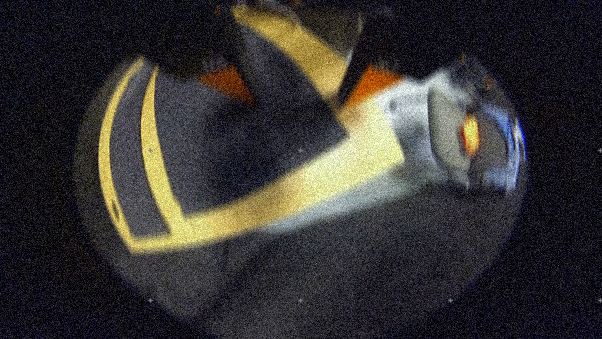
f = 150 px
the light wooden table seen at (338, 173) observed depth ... 5.8 inches
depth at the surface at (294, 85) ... 5.4 inches
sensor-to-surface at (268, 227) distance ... 35.6 inches
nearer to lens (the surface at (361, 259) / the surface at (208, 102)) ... the surface at (208, 102)
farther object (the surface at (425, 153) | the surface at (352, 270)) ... the surface at (425, 153)
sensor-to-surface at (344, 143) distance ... 5.8 inches
